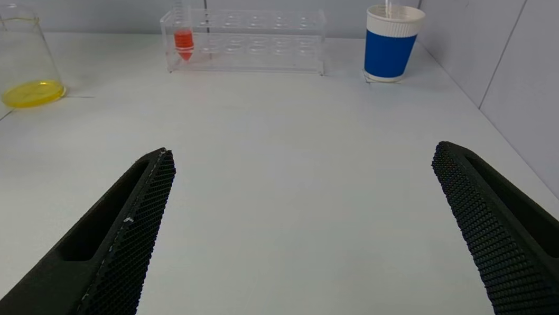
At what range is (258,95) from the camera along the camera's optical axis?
1.518 feet

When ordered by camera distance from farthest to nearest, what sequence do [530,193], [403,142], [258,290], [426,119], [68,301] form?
[426,119], [403,142], [530,193], [258,290], [68,301]

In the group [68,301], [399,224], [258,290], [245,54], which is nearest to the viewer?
[68,301]

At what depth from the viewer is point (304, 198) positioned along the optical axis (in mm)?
306

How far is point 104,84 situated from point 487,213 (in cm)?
50.7

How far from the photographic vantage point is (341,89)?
485 mm

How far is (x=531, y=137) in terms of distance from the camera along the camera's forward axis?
1.154ft

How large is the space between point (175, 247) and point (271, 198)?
9.1 cm

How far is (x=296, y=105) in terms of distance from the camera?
445mm

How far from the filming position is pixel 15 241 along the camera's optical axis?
26.1 centimetres

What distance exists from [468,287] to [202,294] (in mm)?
184

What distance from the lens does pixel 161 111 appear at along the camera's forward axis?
1.393 feet

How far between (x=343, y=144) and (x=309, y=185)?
8.1 centimetres

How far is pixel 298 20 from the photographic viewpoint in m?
0.664

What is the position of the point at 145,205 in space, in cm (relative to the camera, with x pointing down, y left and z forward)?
(1.4, 3.9, 9.9)

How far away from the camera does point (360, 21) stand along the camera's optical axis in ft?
2.181

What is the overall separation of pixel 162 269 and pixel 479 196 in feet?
0.706

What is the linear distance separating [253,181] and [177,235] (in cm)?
8.7

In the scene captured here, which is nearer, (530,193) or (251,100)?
(530,193)

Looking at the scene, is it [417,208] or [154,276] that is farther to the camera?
[417,208]

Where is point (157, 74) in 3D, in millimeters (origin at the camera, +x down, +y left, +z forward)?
(-122, 181, 512)

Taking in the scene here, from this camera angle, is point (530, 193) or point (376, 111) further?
point (376, 111)

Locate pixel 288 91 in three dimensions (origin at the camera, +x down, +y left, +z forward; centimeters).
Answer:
(-8.9, -1.3, 47.3)
